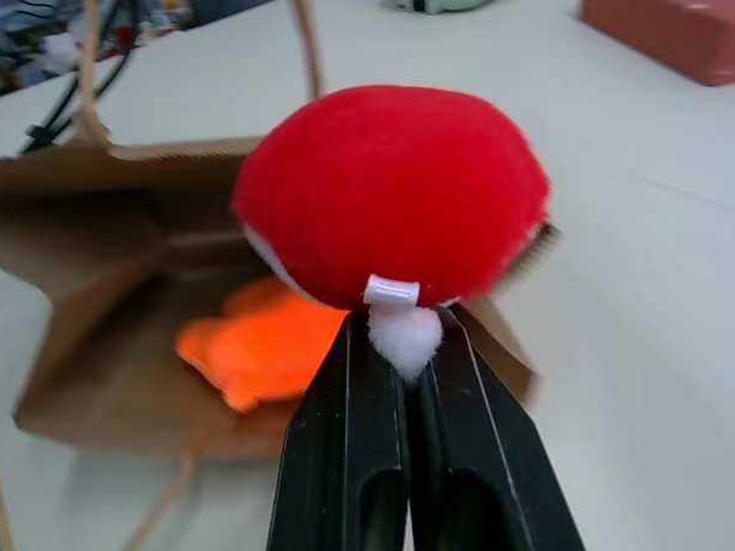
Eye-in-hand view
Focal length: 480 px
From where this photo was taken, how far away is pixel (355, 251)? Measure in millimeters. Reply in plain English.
In camera coordinates, pixel (355, 251) has a depth of 76 millimeters.
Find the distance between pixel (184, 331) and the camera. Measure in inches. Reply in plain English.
Pixel (184, 331) has a depth from the camera of 8.9 inches.
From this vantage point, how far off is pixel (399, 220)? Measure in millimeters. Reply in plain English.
Along the camera's viewing axis, pixel (399, 220) is 75 millimeters out.
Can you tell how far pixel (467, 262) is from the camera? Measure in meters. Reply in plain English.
Pixel (467, 262) lies at roughly 0.078 meters from the camera.
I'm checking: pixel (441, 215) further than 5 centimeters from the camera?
Yes.
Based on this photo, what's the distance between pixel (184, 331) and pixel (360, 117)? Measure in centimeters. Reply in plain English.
The distance of pixel (184, 331) from pixel (360, 117) is about 17.7 centimeters.
